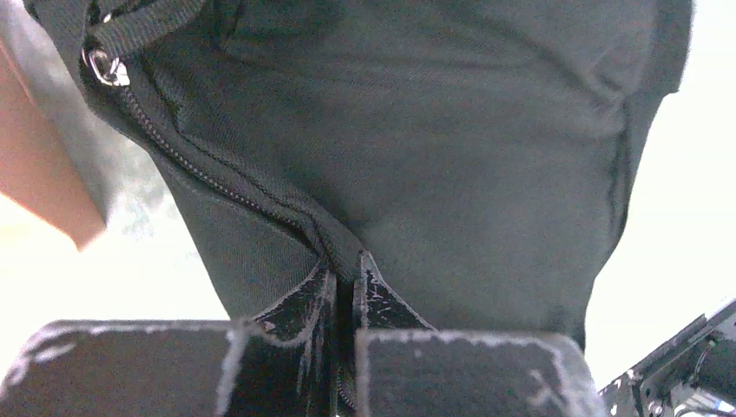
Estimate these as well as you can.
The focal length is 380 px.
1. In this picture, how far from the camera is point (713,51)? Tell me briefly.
Point (713,51) appears at a camera distance of 32.7 centimeters.
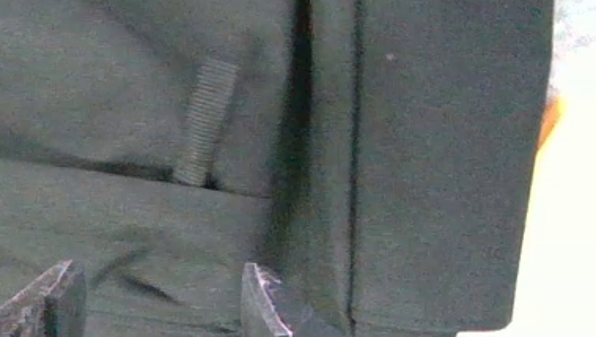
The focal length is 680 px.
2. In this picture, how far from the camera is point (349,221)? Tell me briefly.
Point (349,221) appears at a camera distance of 20.9 centimeters.
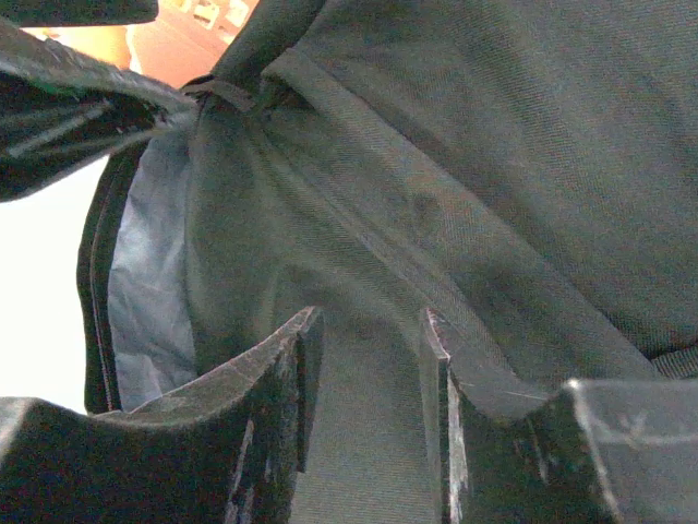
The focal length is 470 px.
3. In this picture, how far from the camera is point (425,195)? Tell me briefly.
Point (425,195) appears at a camera distance of 18.7 centimeters.
